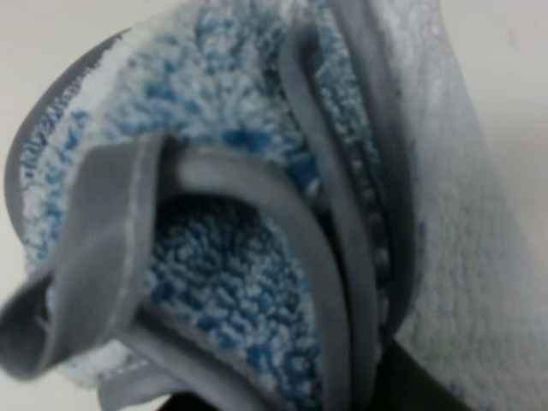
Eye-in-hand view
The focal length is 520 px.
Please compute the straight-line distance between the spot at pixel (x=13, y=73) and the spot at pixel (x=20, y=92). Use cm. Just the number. 0.8
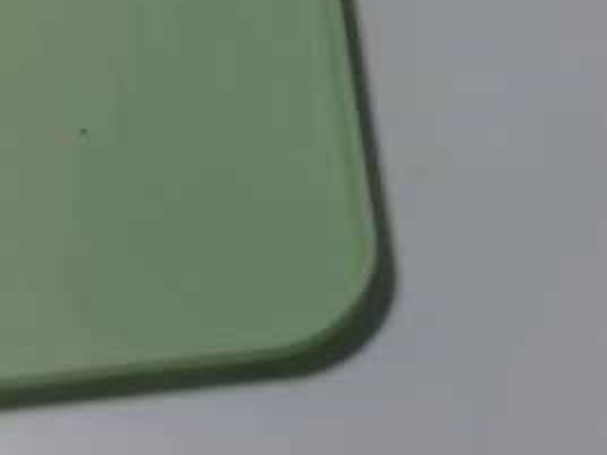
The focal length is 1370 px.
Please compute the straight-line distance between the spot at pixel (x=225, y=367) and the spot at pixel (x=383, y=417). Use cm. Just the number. 4.6
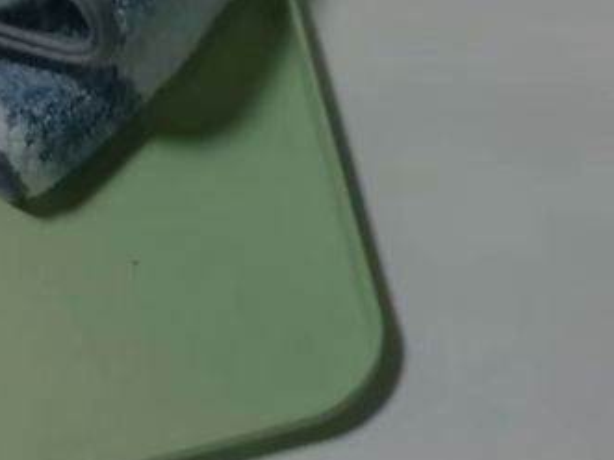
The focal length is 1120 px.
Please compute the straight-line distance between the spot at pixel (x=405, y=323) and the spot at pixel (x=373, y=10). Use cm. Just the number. 15.8
